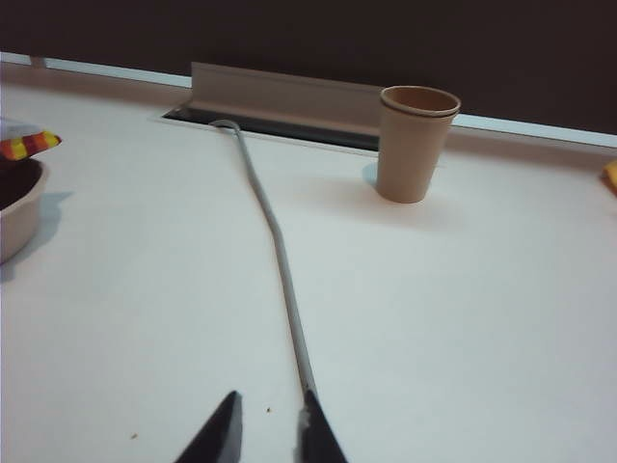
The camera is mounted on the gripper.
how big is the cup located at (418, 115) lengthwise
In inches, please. Approx. 4.6 inches
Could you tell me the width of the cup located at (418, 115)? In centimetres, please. Approx. 6.0 centimetres
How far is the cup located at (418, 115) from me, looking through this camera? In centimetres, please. Approx. 38.8 centimetres
